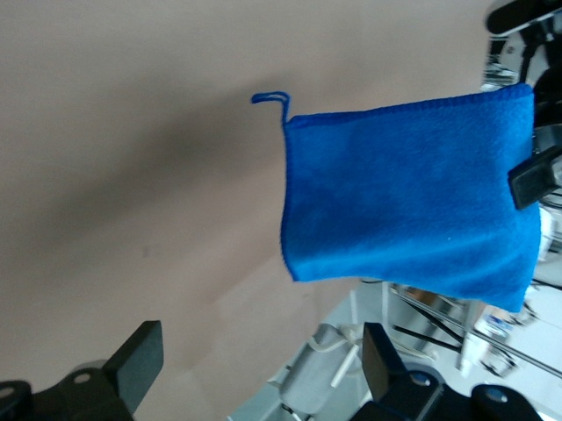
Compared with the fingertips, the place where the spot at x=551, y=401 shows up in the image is lower.
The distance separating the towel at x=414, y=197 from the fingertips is 181 millimeters.
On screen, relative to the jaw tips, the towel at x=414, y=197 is higher.
